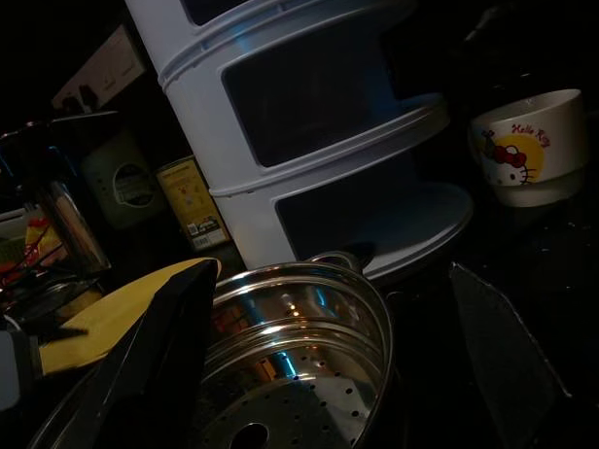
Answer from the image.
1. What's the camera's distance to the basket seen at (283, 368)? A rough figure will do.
225 millimetres
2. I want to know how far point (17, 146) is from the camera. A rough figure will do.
497 millimetres
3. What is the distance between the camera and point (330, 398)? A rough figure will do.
197 millimetres
